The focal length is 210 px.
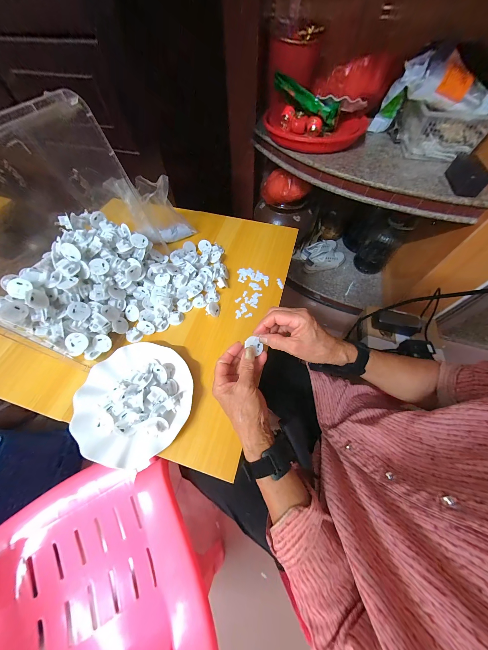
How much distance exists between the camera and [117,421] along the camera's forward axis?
0.32 m

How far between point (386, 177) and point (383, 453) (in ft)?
2.50

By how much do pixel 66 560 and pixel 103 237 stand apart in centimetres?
67.7

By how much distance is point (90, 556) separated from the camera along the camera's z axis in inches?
17.62

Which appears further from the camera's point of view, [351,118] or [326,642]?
[351,118]

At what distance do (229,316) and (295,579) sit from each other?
0.38 m

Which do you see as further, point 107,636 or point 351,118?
point 351,118

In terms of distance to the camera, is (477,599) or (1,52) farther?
(1,52)

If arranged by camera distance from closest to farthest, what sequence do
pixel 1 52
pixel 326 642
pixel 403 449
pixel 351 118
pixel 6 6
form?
1. pixel 326 642
2. pixel 403 449
3. pixel 6 6
4. pixel 1 52
5. pixel 351 118

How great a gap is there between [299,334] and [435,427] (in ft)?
0.66

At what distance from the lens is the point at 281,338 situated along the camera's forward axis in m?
0.32

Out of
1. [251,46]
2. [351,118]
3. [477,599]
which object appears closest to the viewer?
[477,599]

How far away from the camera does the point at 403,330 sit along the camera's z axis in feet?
2.28

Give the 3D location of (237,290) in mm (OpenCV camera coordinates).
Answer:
(-15, -78, 473)

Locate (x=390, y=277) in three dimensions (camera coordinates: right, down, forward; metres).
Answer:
(0.758, -0.246, 1.075)

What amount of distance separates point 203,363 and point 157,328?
0.12m

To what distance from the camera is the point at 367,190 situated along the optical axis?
640 millimetres

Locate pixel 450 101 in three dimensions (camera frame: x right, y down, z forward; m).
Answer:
(0.567, -0.613, 0.570)

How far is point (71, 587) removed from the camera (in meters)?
0.42

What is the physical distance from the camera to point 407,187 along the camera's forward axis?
23.98 inches

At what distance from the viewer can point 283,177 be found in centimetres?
88.9

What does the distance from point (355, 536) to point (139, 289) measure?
0.49 metres

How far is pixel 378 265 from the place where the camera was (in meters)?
1.10
